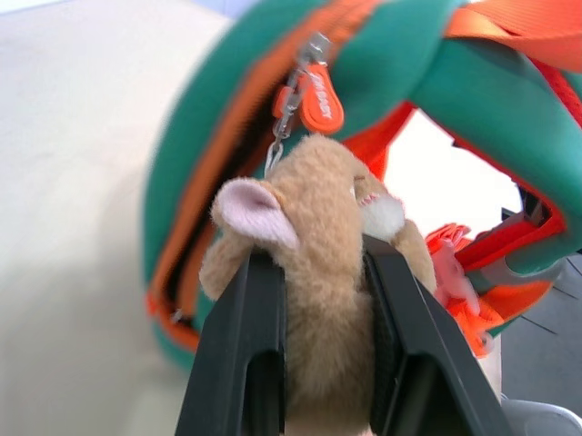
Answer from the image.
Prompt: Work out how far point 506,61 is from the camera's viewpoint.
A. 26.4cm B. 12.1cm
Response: B. 12.1cm

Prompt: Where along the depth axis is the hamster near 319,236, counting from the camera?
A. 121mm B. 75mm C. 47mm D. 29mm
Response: B. 75mm

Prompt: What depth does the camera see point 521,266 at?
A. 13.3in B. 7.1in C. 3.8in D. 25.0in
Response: B. 7.1in

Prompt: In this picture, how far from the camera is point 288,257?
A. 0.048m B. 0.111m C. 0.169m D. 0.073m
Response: D. 0.073m

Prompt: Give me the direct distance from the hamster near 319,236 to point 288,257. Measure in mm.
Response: 8mm.

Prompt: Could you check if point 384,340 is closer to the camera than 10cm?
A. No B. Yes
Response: B. Yes

